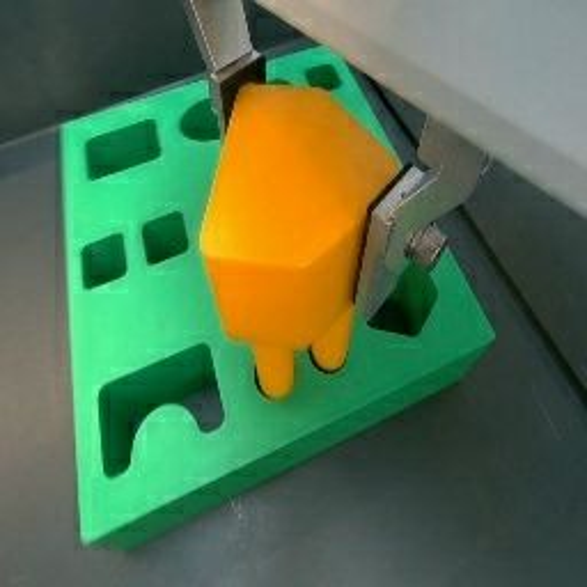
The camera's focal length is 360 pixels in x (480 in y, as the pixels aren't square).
(1) Is pixel (464, 457) more remote from the camera than pixel (450, 60)? Answer yes or no.
Solution: Yes.
(2) Is pixel (154, 83) more remote from the camera than pixel (436, 58)? Answer yes or no.
Solution: Yes.
(3) Is pixel (274, 558) more remote from the camera than pixel (565, 237)? Answer yes or no.
Solution: No.
(4) How far are pixel (565, 237) and pixel (436, 58) from each other, in inches?
Solution: 9.6
(5) what is distance of pixel (464, 212) to the camera
Report lengths in inches.
Solution: 11.8
